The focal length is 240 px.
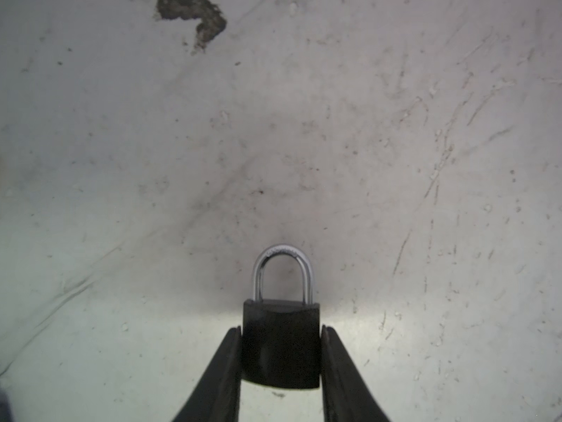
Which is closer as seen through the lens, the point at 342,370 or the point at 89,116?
the point at 342,370

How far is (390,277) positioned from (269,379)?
0.070m

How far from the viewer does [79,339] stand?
0.410ft

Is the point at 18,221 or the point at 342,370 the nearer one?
the point at 342,370

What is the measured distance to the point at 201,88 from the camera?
10.9cm

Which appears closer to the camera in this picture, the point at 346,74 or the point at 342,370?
the point at 342,370

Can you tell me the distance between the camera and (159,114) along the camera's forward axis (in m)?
0.111

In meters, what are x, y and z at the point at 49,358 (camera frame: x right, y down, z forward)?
(-0.123, 0.073, 0.127)

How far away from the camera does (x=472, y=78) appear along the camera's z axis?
0.105 metres

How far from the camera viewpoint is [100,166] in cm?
11.5

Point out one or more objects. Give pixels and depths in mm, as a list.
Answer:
- black padlock (281, 351): 89 mm

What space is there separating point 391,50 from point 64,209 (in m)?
0.170

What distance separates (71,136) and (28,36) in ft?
0.150

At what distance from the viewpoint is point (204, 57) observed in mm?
108

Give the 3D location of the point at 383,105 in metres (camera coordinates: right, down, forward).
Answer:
(0.047, -0.045, 0.108)

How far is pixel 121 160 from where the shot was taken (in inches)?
4.49

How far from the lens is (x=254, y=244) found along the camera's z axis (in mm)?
117

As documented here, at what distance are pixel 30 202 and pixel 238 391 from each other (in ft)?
0.426
